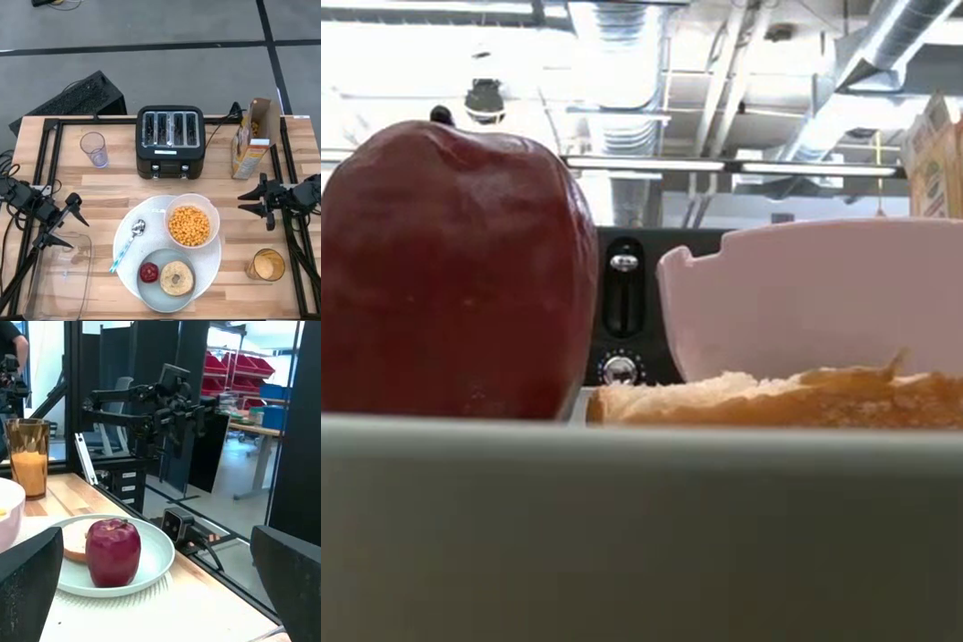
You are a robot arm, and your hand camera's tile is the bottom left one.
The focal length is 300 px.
1. I need the width of the apple near (x=113, y=551). Reply in plain English.
Around 6 cm, I'd say.
